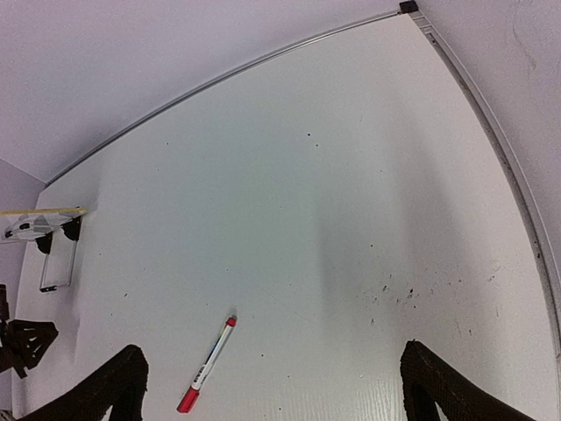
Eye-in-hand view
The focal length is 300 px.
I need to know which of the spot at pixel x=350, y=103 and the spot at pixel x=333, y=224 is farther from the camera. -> the spot at pixel x=350, y=103
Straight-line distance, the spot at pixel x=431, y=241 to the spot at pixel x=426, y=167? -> 82 mm
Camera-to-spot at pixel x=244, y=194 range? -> 388 mm
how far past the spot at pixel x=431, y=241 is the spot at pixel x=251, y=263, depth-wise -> 80 mm
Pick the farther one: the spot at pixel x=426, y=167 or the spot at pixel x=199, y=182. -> the spot at pixel x=199, y=182
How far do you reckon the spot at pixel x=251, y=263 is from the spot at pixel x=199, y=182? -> 160 mm
